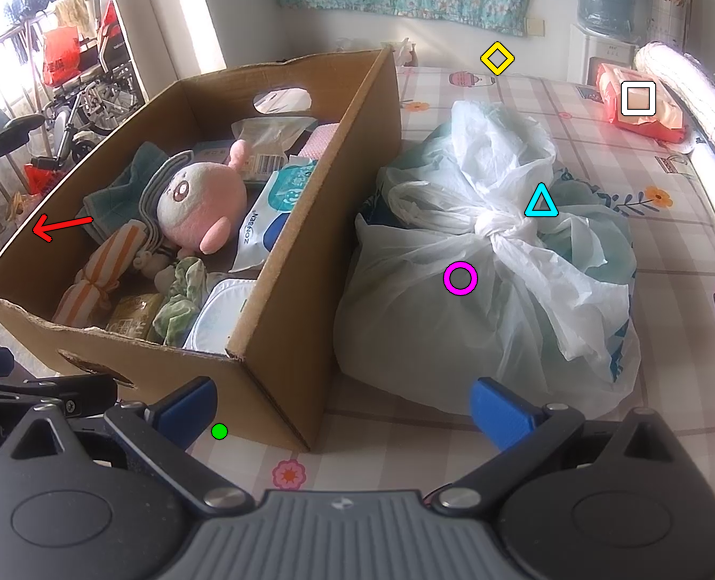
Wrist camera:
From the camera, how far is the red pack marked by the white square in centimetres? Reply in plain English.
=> In this image, the depth of the red pack marked by the white square is roughly 43.9 cm.
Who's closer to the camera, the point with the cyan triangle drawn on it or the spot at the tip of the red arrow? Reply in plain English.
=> Of the point with the cyan triangle drawn on it and the spot at the tip of the red arrow, nearest the camera position is the point with the cyan triangle drawn on it.
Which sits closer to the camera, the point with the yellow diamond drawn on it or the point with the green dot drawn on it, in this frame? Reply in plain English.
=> The point with the yellow diamond drawn on it and the point with the green dot drawn on it differ in depth, and the closer of them is the point with the green dot drawn on it.
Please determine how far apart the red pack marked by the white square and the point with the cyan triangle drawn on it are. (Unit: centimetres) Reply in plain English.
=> A string stretched from the red pack marked by the white square to the point with the cyan triangle drawn on it would measure 44.2 cm.
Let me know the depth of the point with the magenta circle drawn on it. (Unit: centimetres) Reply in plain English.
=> Along the camera's viewing axis, the point with the magenta circle drawn on it is 23.8 cm out.
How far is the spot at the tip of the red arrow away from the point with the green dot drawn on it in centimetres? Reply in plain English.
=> Going straight from the spot at the tip of the red arrow to the point with the green dot drawn on it covers 27.2 cm.
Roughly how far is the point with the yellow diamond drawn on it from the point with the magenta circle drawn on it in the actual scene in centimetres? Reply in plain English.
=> The distance of the point with the yellow diamond drawn on it from the point with the magenta circle drawn on it is about 180.4 cm.
